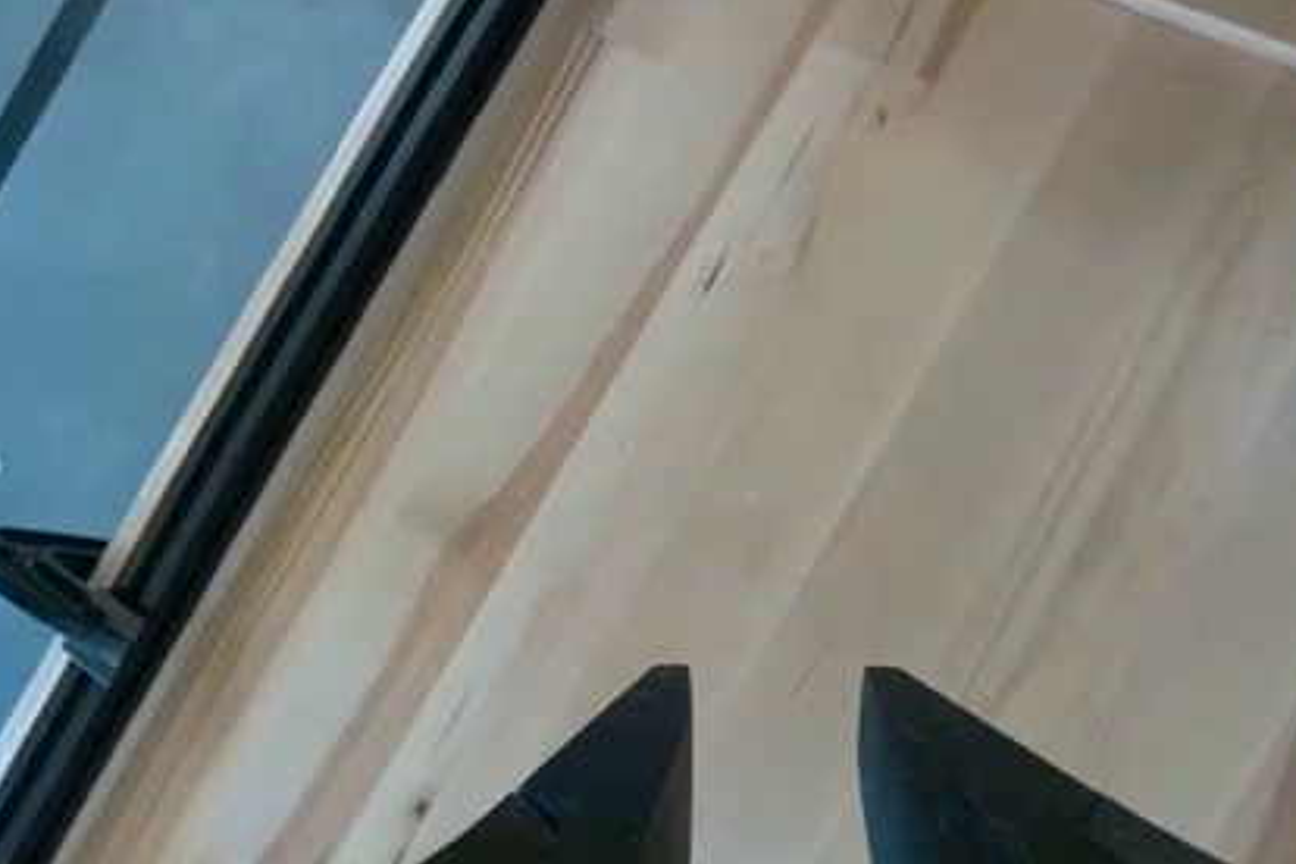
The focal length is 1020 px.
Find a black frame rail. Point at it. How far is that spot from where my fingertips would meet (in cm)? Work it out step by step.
Where the fingertips would meet: at (789, 714), depth: about 11.0 cm
Black frame rail: at (17, 837), depth: about 35.1 cm
Ahead = object depth - fingertip depth = 35.1 - 11.0 = 24.1 cm
Right of the fingertips: about -24.7 cm
Down from the fingertips: about 8.6 cm
Straight-line distance = sqrt(ahead^2 + right^2 + down^2) = sqrt(24.1^2 + (-24.7)^2 + 8.6^2) = 35.6 cm
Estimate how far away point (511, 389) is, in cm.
34.2
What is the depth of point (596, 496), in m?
0.331
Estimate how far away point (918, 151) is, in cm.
32.1
